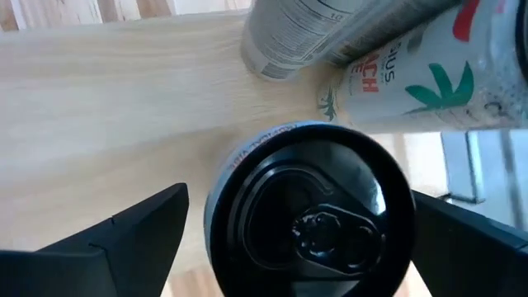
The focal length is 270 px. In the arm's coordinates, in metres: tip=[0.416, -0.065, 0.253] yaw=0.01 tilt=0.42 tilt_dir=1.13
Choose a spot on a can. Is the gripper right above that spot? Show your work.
Can: pixel (440, 82)
Spot straight below the gripper: (295, 193)
Gap right in the image ≈ 0.056 m
Gap up in the image ≈ 0.045 m
Image right, in the arm's axes = (cos(yaw), sin(yaw)) = (cos(0.01), sin(0.01)) = (1.000, 0.010)
Image up, in the arm's axes = (-sin(yaw), cos(yaw)) = (-0.010, 1.000)
Move = gap right · image right + gap up · image up = 0.056 · (1.000, 0.010) + 0.045 · (-0.010, 1.000) = (0.056, 0.046) m
New position = tip + move = (0.416, -0.065) + (0.056, 0.046) = (0.472, -0.019) m
Distance to move = √(0.056² + 0.046²) = 0.072 m
Lined up (within 0.02 m)? 0.072 ≥ 0.02, so no
